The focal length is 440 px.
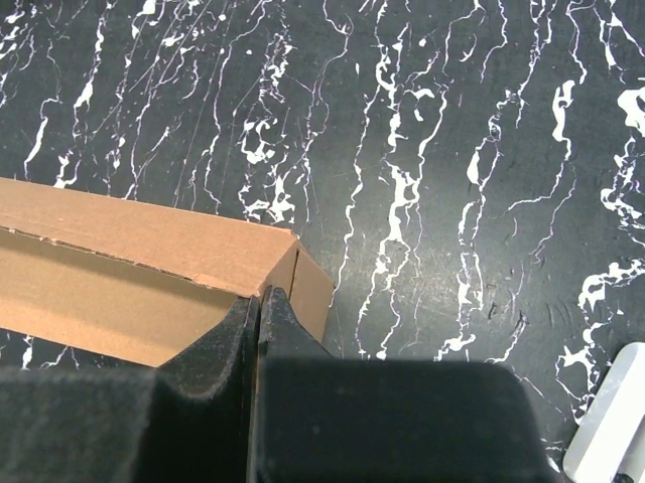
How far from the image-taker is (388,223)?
0.362 meters

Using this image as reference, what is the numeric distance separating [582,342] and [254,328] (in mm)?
308

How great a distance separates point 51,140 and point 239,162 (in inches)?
7.70

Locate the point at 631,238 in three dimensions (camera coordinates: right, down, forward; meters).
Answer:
(0.228, -0.002, 0.343)

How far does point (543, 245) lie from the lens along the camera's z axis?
1.141 ft

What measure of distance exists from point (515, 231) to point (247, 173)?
0.733ft

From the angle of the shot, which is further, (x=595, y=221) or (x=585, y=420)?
(x=595, y=221)

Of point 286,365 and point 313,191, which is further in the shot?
point 313,191

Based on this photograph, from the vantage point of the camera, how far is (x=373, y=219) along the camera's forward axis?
36.4cm

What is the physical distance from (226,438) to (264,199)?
0.332 m

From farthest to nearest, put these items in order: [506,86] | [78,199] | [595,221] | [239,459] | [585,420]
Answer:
[506,86] > [595,221] > [585,420] > [78,199] > [239,459]

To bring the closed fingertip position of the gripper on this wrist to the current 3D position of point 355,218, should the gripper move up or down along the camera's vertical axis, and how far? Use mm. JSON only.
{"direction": "up", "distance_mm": 38}

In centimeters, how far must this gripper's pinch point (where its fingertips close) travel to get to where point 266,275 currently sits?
0.8

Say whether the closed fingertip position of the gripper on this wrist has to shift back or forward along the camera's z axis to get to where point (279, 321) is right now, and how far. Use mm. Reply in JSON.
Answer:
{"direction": "back", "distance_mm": 40}

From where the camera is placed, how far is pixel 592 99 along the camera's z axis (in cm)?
36.5

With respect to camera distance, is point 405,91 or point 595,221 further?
point 405,91

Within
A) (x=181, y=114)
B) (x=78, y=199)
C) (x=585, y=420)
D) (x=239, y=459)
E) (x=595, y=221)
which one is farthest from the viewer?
(x=181, y=114)

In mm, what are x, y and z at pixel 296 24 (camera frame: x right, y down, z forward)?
(-24, -200, 402)

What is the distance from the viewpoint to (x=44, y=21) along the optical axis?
0.432 meters

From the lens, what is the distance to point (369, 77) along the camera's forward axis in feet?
1.267

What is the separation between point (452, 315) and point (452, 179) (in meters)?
0.109

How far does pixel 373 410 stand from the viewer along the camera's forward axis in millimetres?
32

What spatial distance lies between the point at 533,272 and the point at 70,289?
1.036 feet

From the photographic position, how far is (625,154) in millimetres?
355

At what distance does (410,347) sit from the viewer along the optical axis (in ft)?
1.125

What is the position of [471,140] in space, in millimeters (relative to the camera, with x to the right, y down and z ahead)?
(120, -82, 368)

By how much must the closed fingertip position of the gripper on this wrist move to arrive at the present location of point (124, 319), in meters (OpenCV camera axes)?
(-0.063, 0.014, 0.031)
